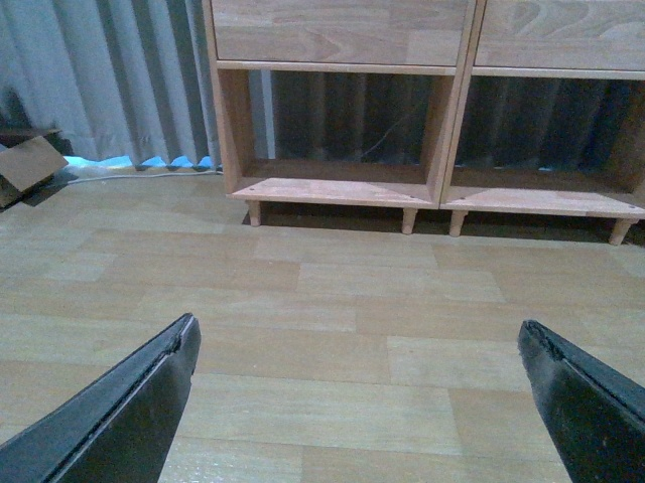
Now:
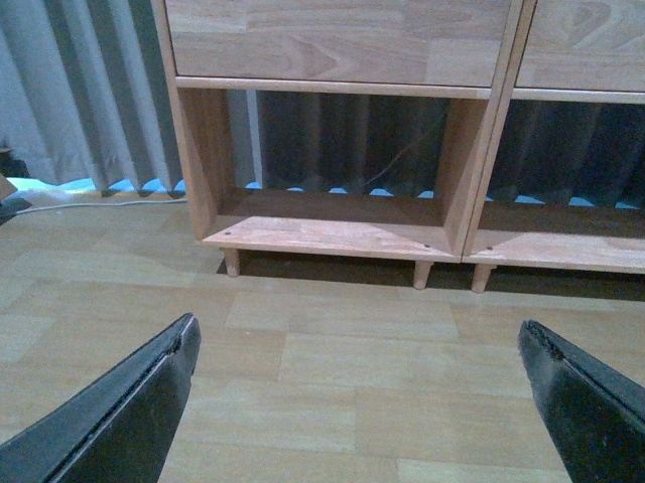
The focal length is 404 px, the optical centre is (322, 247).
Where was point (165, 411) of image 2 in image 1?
on the gripper
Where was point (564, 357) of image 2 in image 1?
on the gripper
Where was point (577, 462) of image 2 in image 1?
on the gripper
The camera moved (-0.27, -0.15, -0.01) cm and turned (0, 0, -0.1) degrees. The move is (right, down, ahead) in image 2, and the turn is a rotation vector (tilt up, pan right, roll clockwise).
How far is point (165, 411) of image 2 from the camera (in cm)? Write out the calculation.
In image 1: it moves with the camera, so can't triangulate
Depth by eye ≈ 8.4 cm
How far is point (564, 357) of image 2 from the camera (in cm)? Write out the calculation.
In image 1: it moves with the camera, so can't triangulate
Depth by eye ≈ 8.4 cm
